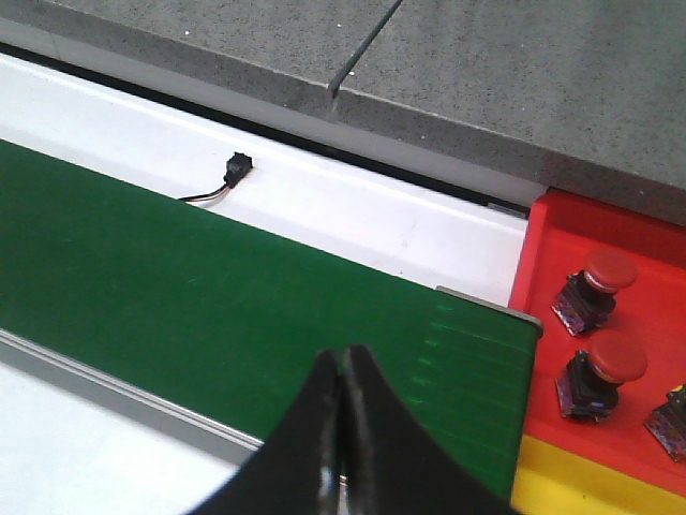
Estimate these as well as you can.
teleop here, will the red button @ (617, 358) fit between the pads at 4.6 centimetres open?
Yep.
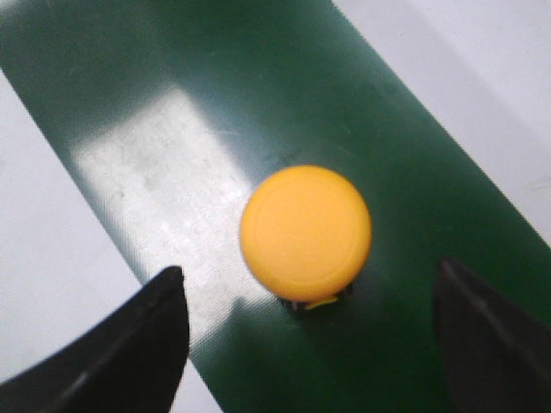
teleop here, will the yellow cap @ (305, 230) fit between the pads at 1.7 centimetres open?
Nope.
